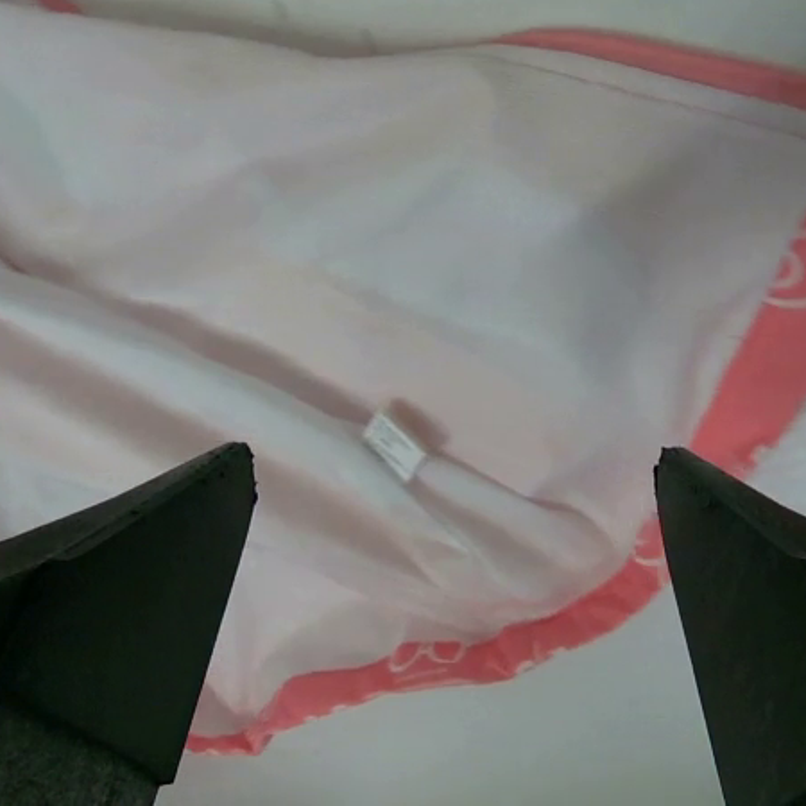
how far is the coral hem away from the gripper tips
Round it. Around 12 cm.
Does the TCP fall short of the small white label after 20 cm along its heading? No.
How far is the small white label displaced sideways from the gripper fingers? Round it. Left 3 cm.
